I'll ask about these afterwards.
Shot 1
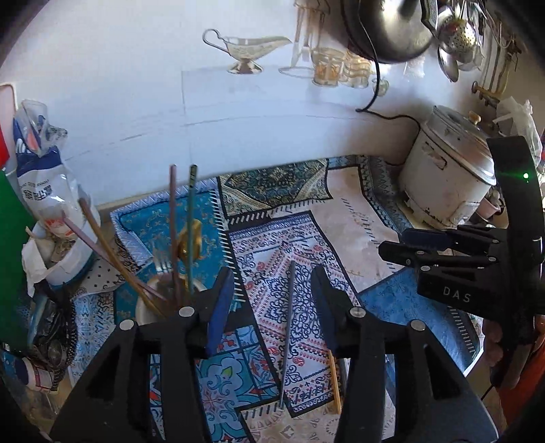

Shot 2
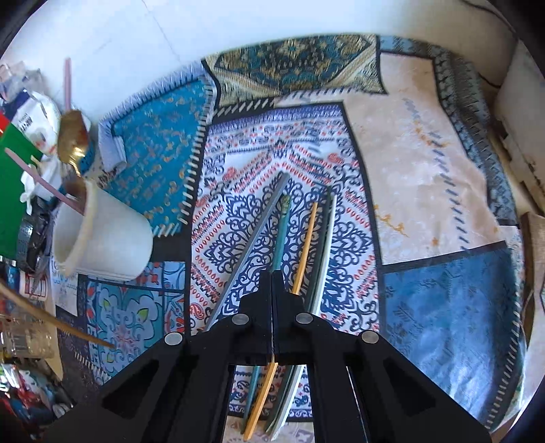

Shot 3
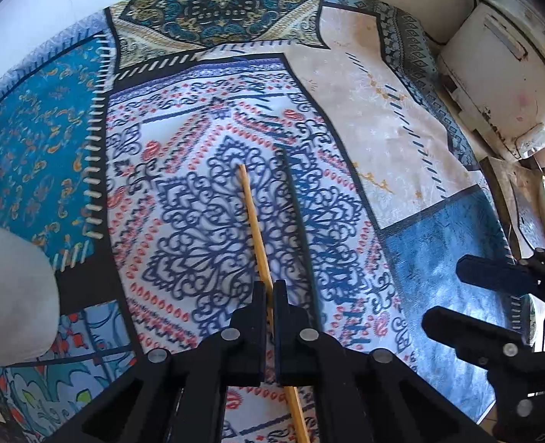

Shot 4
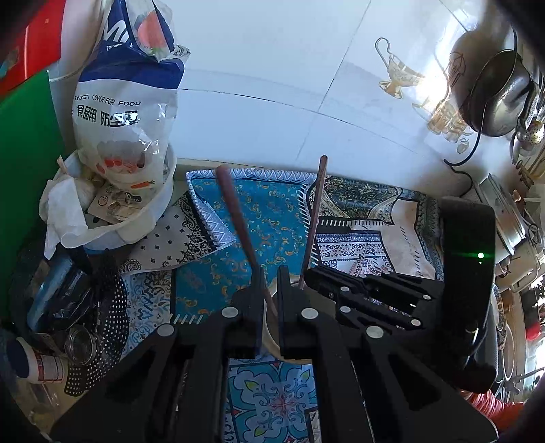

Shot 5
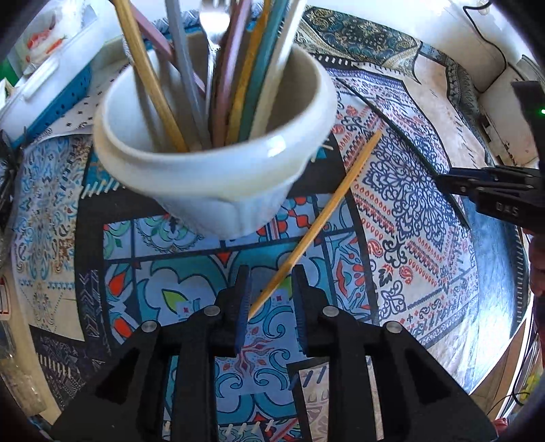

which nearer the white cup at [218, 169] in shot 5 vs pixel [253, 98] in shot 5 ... white cup at [218, 169] in shot 5
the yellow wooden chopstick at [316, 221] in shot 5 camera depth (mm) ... 143
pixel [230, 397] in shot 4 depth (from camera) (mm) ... 183
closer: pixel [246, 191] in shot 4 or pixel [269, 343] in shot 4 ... pixel [269, 343] in shot 4
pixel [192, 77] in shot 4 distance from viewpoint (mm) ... 216
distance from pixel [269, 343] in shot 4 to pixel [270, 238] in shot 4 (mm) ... 192
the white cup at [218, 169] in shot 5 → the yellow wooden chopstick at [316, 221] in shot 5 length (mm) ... 107
